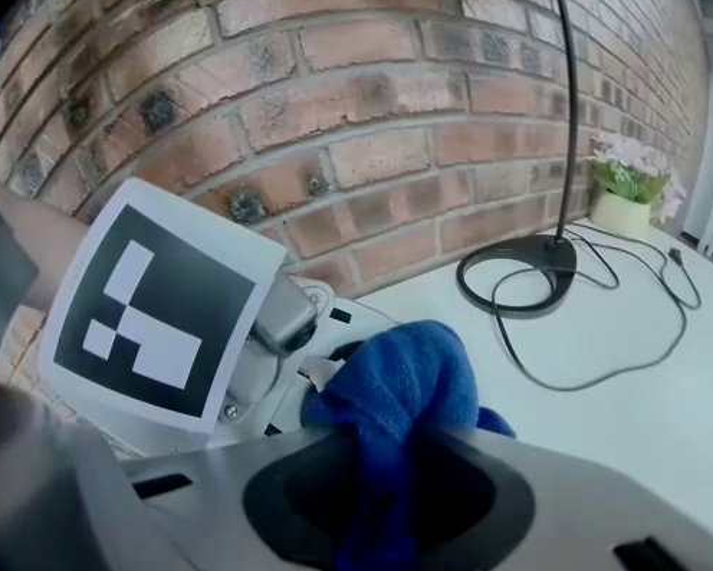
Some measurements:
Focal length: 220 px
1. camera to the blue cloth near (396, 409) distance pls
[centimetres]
8.7 centimetres.
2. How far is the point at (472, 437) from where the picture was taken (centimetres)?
6.4 centimetres.
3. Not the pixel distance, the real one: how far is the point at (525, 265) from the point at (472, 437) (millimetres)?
289 millimetres.
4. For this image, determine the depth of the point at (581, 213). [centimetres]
31.6 centimetres.
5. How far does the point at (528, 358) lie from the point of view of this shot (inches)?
6.0 inches.
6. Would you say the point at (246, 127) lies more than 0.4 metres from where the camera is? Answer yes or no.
No.
